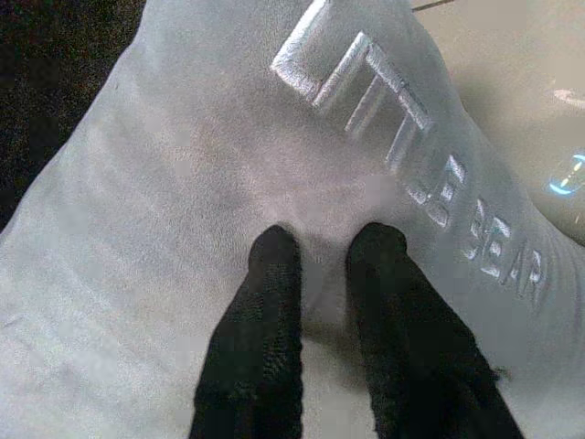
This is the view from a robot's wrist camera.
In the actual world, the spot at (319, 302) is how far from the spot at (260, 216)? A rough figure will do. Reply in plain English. Estimated: 3 centimetres.
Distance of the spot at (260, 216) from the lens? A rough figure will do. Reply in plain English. Its depth is about 10 centimetres.
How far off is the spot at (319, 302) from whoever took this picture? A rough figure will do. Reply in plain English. Estimated at 11 centimetres.
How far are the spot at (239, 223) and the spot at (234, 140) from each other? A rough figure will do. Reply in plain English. Estimated: 2 centimetres.
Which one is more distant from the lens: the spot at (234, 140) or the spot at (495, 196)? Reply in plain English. The spot at (495, 196), it's more distant.
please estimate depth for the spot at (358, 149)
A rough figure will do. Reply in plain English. Estimated at 10 centimetres.
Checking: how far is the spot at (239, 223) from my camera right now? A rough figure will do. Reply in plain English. Its depth is about 10 centimetres.
